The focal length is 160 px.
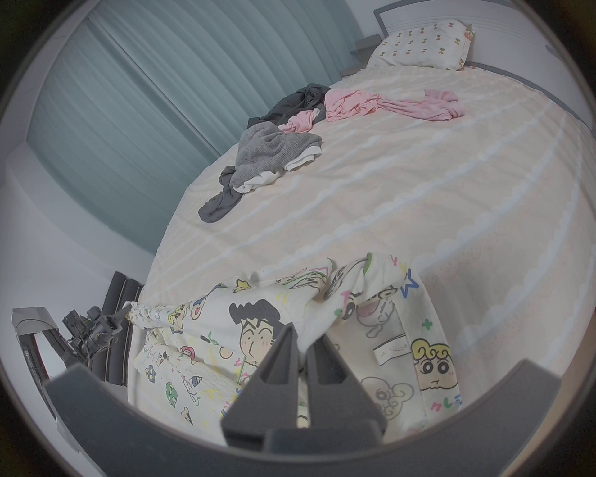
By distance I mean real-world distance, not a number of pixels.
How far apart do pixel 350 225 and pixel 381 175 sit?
0.092 m

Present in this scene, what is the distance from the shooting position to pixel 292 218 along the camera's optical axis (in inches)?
9.81

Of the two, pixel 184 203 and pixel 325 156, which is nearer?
pixel 325 156

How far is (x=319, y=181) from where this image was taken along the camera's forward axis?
261 millimetres

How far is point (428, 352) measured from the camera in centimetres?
8.6

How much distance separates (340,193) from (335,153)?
0.121 metres

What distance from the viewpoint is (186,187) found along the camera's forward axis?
137.1 cm

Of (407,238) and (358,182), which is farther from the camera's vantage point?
(358,182)

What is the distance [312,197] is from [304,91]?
0.465m

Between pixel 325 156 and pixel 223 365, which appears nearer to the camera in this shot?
pixel 223 365

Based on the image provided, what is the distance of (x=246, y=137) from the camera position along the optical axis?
35.9cm

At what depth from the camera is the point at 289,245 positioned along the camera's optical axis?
0.223m

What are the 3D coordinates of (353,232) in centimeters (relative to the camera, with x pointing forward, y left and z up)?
(18.2, -6.6, 0.8)

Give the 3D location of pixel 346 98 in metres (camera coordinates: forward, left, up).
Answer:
(0.360, -0.141, 0.406)

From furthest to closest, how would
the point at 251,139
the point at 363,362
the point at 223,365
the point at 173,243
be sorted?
1. the point at 173,243
2. the point at 251,139
3. the point at 223,365
4. the point at 363,362

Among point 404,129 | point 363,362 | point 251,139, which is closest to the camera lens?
point 363,362

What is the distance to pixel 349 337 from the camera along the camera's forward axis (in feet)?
0.411

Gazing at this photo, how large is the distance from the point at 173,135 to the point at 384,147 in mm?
1597

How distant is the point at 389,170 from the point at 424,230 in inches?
4.24

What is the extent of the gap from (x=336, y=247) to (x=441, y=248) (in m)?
0.110

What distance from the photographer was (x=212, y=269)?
0.963 ft

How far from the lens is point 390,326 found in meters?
0.113

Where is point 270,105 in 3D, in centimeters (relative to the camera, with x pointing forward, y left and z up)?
(107.8, 22.4, 109.9)
